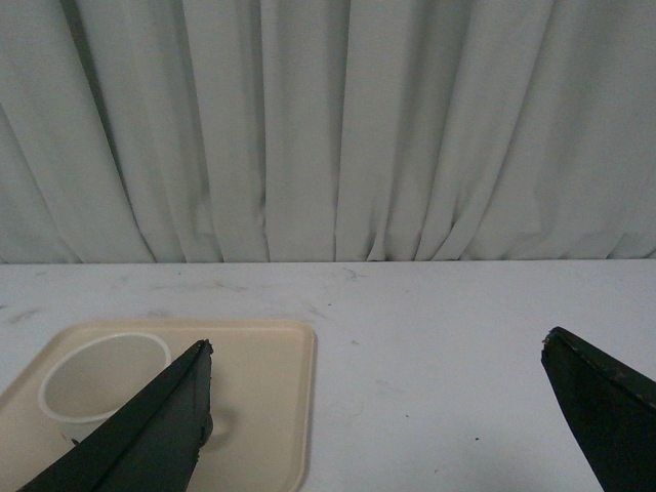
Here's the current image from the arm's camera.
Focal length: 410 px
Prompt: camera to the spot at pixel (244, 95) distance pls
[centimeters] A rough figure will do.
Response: ~46 cm

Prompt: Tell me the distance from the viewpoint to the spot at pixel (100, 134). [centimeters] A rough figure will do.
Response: ~50 cm

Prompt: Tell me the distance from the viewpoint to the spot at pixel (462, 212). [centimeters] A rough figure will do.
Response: ~55 cm

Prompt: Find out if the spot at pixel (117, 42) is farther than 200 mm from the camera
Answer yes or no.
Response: yes

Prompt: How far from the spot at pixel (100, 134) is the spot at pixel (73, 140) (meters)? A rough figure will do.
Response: ~0.03 m

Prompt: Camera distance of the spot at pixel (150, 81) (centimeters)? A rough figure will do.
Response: ~44 cm

